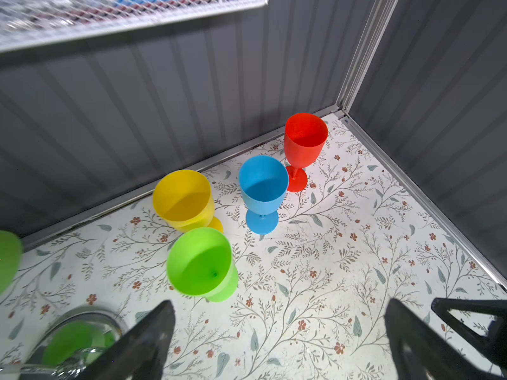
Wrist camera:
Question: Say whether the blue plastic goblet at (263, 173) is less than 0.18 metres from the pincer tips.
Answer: Nope

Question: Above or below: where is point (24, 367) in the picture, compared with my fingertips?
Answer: Below

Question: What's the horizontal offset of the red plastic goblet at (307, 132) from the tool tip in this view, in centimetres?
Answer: 6.5 centimetres right

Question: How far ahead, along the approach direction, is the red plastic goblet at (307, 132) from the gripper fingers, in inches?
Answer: Around 15.3 inches

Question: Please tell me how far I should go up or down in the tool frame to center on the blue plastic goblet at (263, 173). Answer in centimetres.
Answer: 6.5 centimetres down

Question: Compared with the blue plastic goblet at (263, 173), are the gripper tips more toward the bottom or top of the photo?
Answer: Bottom

